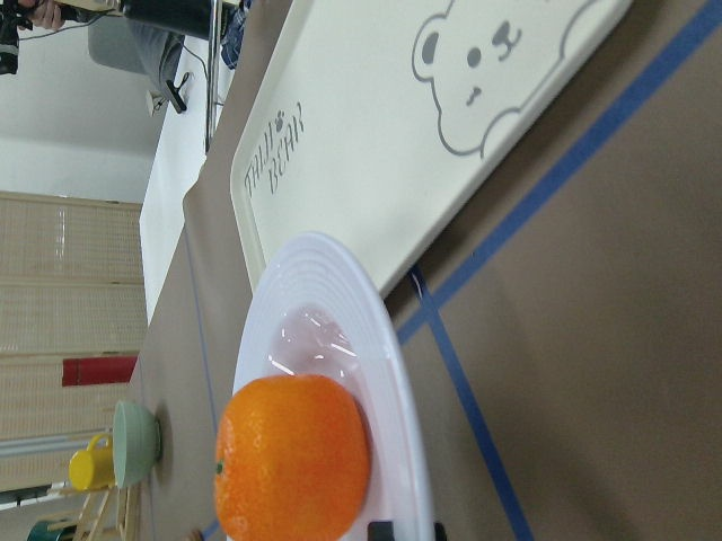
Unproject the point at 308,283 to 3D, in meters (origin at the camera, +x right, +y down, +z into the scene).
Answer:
(-0.023, 0.006, 0.221)

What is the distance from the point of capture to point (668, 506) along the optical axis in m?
0.177

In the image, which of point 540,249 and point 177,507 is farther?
point 177,507

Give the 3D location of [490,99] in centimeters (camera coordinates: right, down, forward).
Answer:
(6.2, -8.2, 25.3)

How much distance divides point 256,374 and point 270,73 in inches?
12.04

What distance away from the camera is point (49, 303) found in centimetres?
201.8

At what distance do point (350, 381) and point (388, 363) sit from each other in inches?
2.77

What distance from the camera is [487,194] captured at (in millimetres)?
254

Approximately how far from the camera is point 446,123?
0.279 metres

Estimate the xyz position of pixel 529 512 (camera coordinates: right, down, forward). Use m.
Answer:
(0.073, 0.106, 0.226)

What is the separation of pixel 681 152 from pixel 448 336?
0.138 metres

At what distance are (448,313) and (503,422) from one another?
0.201ft

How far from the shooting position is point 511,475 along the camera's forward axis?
235 millimetres

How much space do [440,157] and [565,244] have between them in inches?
3.65

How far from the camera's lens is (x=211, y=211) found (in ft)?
2.116

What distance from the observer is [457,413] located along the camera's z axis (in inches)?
10.47

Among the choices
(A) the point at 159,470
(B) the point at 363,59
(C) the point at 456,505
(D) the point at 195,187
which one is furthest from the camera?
(A) the point at 159,470

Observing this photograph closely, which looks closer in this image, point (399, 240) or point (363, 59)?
point (399, 240)

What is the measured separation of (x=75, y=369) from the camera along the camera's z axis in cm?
118.2

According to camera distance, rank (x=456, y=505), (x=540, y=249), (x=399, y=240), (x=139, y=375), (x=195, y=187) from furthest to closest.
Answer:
(x=139, y=375)
(x=195, y=187)
(x=399, y=240)
(x=456, y=505)
(x=540, y=249)

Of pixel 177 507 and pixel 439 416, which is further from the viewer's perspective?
pixel 177 507

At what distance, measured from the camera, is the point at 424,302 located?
291 millimetres

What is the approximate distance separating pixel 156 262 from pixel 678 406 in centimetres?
143.6
